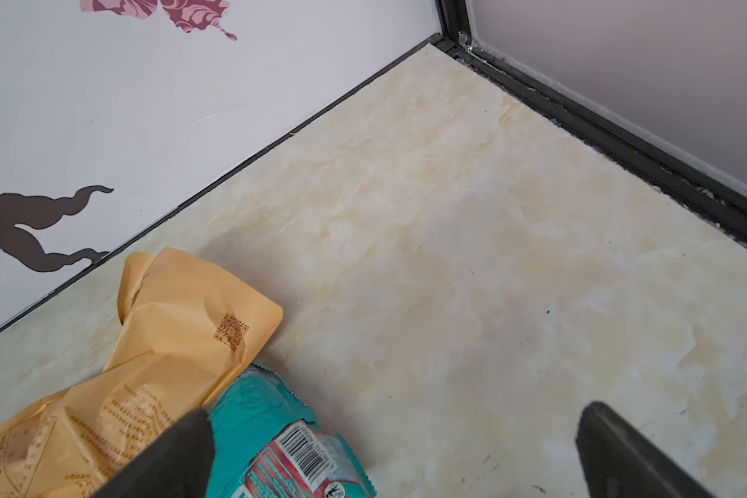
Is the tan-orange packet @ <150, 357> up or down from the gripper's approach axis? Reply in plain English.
In the tool frame, pointing straight at the tan-orange packet @ <150, 357> requires the gripper to move down.
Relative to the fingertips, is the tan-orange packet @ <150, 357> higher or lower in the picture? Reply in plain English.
The tan-orange packet @ <150, 357> is higher in the picture.
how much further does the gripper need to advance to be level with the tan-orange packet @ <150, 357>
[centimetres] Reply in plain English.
The forward offset of the tan-orange packet @ <150, 357> from the gripper's fingertips along the gripper's pointing direction is 13.3cm.
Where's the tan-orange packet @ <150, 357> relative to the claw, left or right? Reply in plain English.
To bring the tool in line with the tan-orange packet @ <150, 357>, nudge it left.
